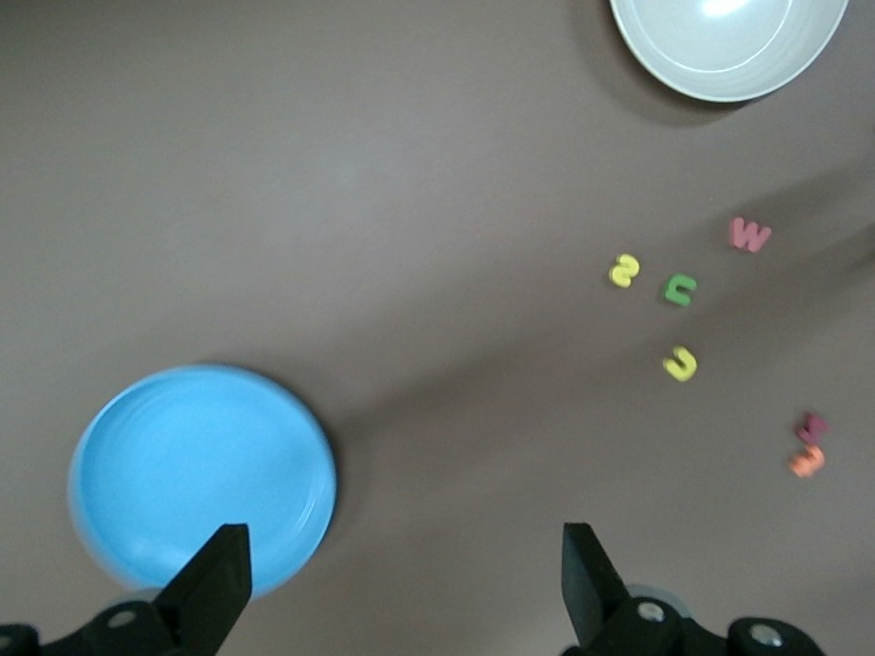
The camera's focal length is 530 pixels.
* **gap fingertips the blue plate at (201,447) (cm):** 32.4
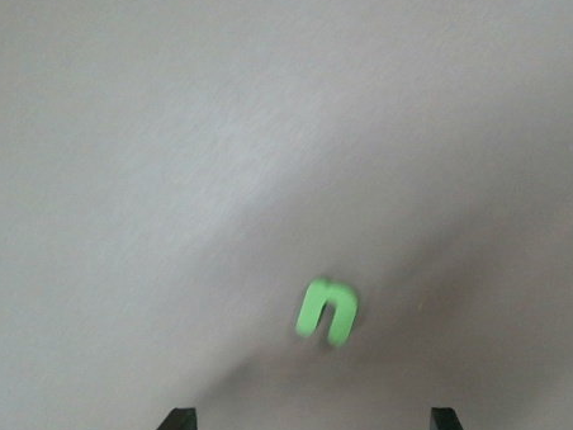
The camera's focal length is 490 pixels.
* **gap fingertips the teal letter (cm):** 6.2
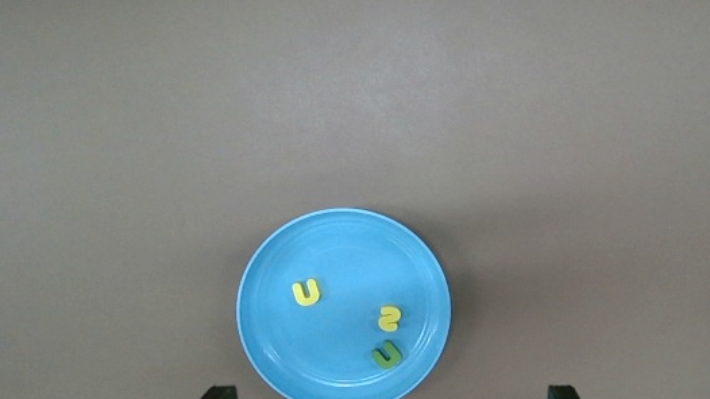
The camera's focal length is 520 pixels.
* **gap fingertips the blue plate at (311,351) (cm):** 36.8
